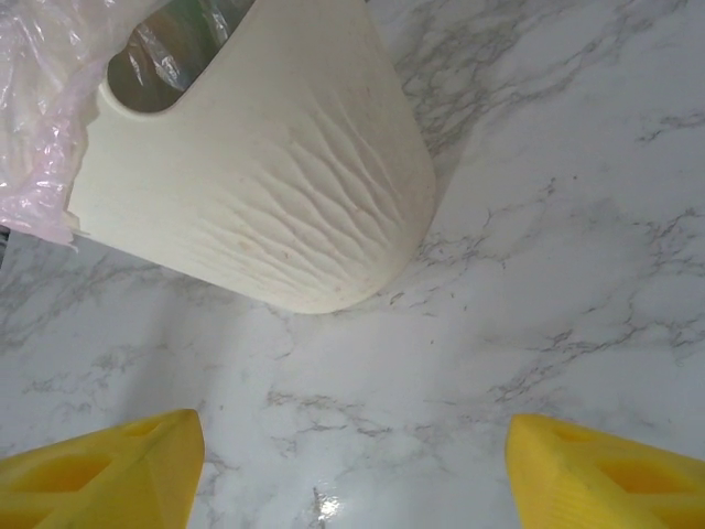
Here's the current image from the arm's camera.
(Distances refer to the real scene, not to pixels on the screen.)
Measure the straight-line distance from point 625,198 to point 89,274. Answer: 64.6 cm.
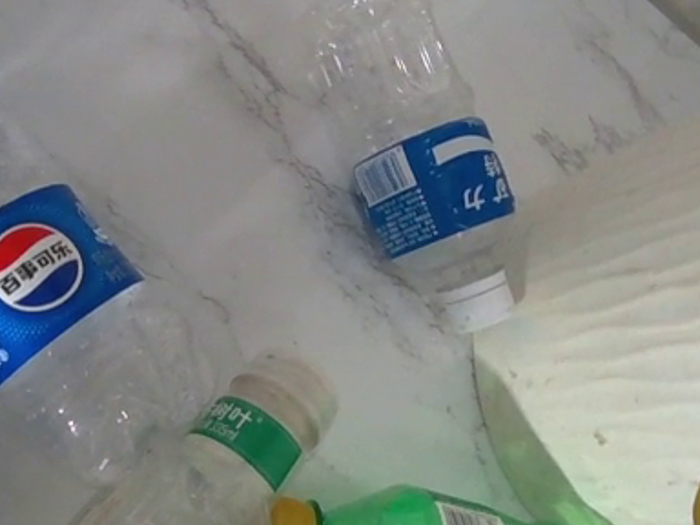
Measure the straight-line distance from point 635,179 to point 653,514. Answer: 13.8 cm.
